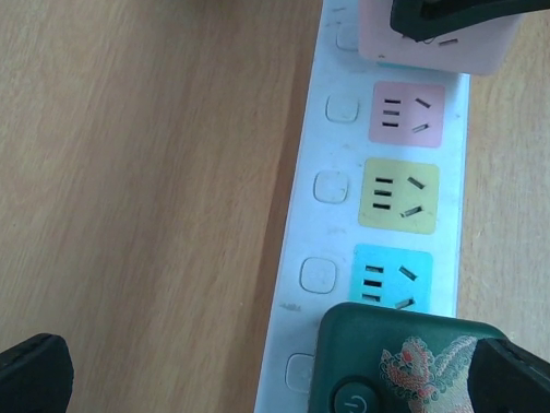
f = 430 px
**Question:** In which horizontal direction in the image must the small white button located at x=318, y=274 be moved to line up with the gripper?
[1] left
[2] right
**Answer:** [1]

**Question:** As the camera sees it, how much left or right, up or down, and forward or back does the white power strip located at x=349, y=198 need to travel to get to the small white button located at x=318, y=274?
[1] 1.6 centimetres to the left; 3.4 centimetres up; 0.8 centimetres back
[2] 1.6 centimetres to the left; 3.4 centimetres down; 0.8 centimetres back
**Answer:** [2]

